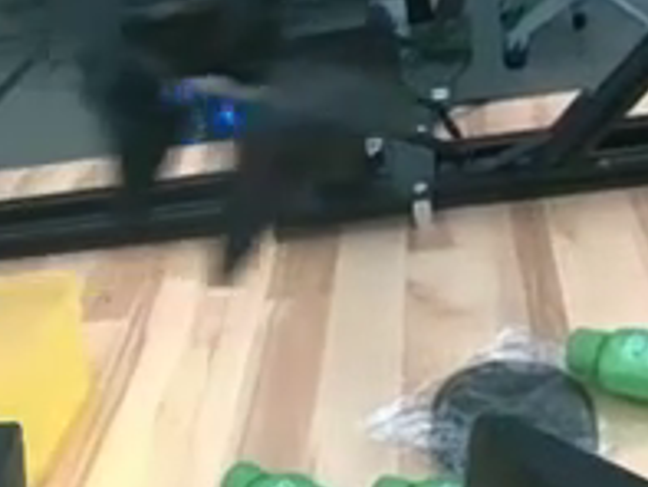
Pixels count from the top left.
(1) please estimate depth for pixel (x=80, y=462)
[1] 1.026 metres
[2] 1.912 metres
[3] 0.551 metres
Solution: 3
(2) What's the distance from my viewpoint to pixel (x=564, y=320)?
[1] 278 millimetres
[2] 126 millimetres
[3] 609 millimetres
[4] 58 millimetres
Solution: 3
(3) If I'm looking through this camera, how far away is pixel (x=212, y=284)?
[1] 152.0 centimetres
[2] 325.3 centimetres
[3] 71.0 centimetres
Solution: 3
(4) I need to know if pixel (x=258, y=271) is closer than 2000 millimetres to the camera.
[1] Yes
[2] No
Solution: 1
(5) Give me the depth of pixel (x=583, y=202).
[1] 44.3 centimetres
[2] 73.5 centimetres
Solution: 2
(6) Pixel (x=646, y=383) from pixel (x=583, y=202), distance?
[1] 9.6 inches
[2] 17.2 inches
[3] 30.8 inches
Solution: 1
